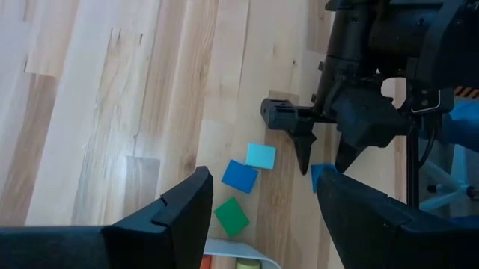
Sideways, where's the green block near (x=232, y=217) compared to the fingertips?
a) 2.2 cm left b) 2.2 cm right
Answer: a)
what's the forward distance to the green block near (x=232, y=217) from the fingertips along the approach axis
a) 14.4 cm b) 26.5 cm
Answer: a)
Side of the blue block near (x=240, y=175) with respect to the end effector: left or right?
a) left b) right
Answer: a)
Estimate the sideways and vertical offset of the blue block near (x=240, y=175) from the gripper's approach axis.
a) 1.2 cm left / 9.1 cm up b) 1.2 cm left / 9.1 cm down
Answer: b)
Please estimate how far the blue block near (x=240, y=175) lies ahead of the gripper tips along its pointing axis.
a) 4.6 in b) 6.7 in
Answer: b)
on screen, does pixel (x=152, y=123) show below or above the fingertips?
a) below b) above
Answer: b)
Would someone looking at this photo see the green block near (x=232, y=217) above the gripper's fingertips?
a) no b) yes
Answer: a)
